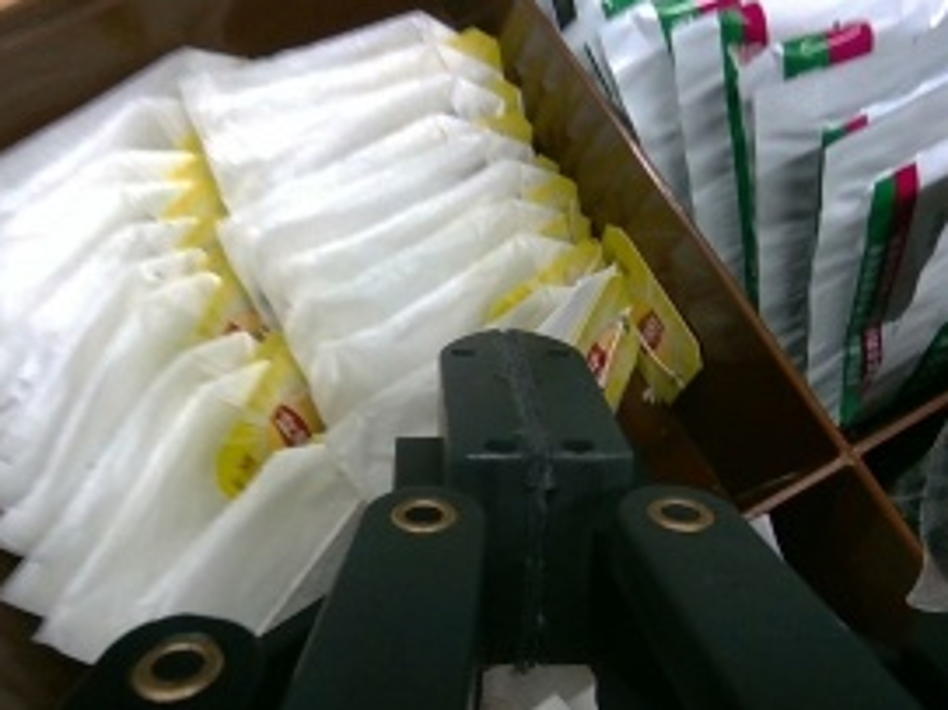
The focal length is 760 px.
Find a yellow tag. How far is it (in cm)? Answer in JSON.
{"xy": [278, 424], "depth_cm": 13.4}
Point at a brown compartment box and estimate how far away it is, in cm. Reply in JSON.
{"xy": [746, 442], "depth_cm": 12.9}
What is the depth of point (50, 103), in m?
0.139
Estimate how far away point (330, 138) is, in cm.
13.8
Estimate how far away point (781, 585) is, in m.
0.066
